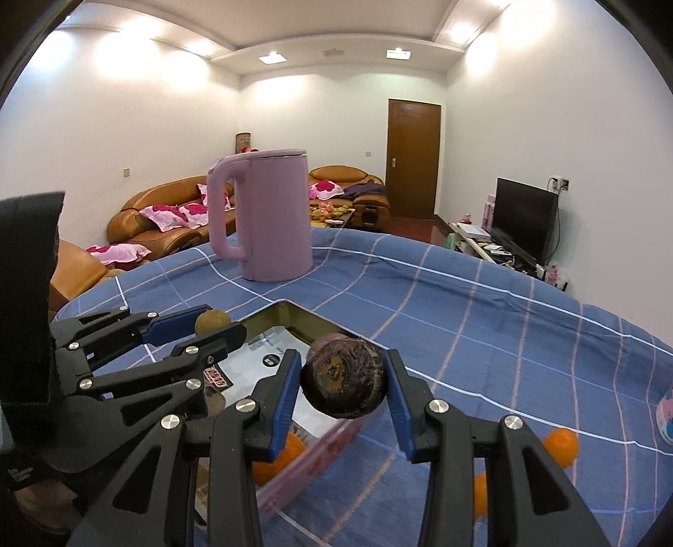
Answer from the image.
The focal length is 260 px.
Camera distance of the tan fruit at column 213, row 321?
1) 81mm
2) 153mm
2

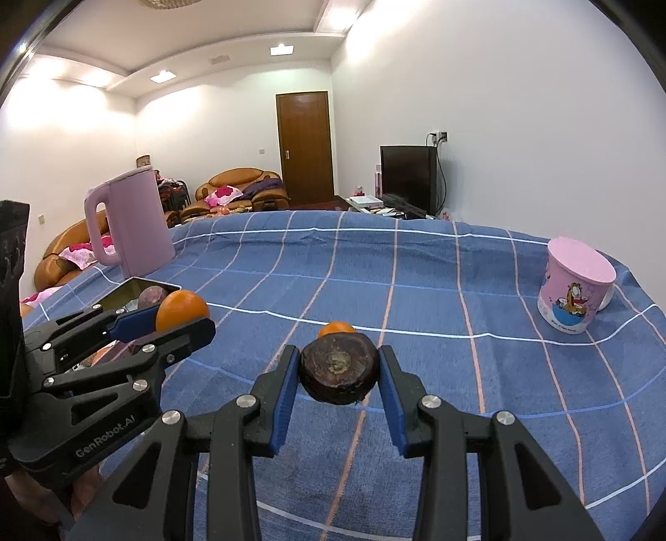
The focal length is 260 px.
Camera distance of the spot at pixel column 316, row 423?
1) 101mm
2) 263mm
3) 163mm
3

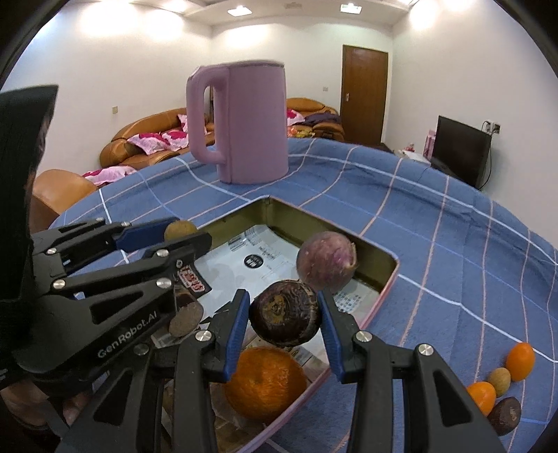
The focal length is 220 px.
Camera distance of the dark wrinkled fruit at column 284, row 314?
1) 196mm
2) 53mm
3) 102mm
3

